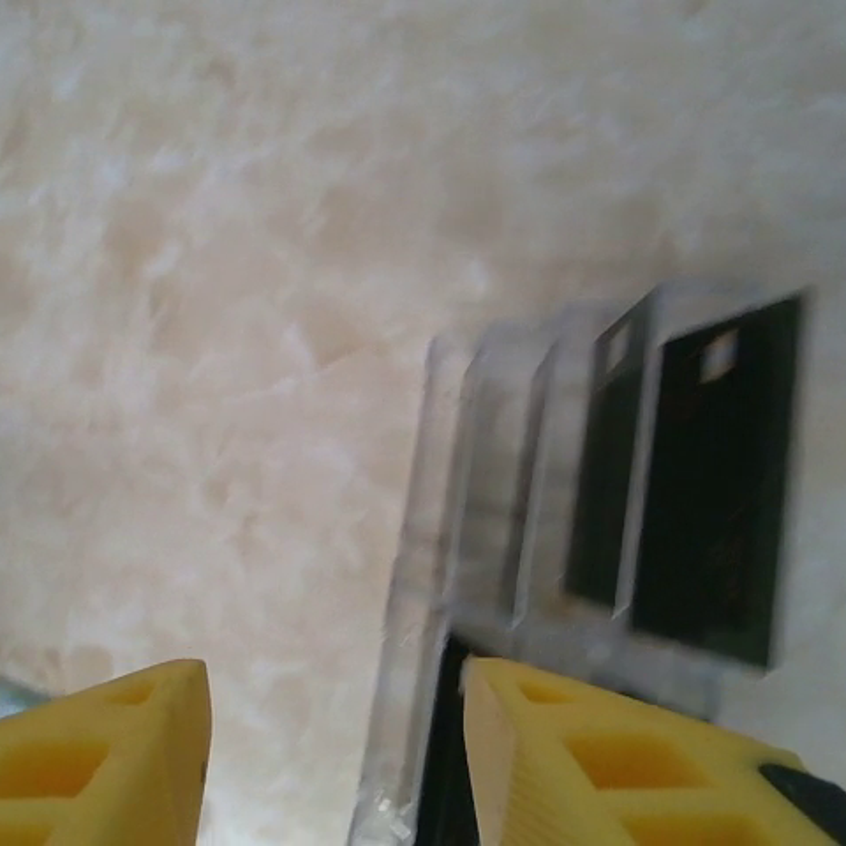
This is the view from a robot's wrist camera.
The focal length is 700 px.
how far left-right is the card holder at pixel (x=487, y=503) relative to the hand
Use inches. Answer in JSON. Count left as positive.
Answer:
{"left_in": -2.5}
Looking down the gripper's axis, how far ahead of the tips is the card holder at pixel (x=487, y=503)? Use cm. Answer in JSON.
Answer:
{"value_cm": 17.1}
